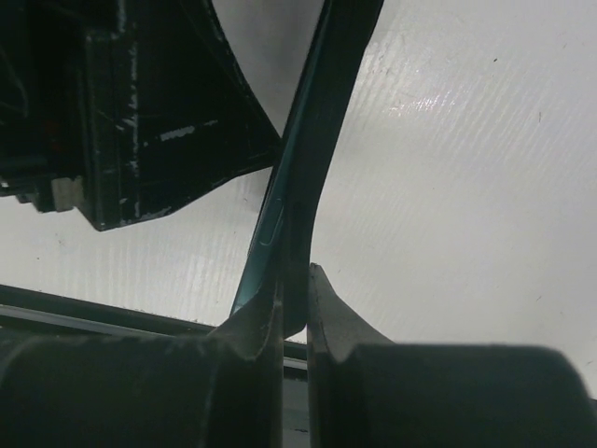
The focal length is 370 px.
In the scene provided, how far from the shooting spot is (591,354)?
330mm

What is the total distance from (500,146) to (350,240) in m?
0.11

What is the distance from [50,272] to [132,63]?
0.637 ft

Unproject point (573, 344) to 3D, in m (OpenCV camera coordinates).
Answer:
(0.247, 0.106, 0.320)

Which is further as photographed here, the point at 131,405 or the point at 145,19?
the point at 145,19

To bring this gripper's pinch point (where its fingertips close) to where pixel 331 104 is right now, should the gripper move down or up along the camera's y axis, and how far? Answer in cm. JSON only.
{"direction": "up", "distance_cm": 5.4}

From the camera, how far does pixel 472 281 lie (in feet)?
0.88

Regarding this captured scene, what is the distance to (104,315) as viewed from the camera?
0.24 m

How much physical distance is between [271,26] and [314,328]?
147 mm

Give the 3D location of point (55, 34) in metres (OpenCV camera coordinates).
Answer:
(-0.051, -0.041, 0.074)

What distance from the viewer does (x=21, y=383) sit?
3.0cm

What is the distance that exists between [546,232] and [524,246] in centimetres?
1.7

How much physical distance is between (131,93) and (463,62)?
17.6 cm

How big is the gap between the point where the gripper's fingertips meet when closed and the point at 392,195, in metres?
0.10

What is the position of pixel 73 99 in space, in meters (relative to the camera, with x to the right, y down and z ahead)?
(-0.050, -0.028, 0.078)

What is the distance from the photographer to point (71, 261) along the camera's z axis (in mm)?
220

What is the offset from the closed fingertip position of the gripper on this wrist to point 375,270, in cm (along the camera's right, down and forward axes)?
(5.4, 1.2, 10.3)

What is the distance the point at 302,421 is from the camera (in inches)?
12.45

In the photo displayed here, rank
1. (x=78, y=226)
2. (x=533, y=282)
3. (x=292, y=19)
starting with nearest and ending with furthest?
1. (x=292, y=19)
2. (x=78, y=226)
3. (x=533, y=282)

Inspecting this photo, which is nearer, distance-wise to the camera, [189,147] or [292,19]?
[189,147]

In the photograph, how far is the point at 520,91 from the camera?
20.2 centimetres

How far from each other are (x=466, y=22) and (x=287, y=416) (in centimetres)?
31.4

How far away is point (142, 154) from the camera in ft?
0.32

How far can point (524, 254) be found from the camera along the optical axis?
0.857 feet

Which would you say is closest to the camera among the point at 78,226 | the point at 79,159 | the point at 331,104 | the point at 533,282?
the point at 79,159

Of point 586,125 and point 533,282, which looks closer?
point 586,125

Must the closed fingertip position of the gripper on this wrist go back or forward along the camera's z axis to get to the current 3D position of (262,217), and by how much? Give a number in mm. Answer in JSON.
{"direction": "back", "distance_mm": 31}
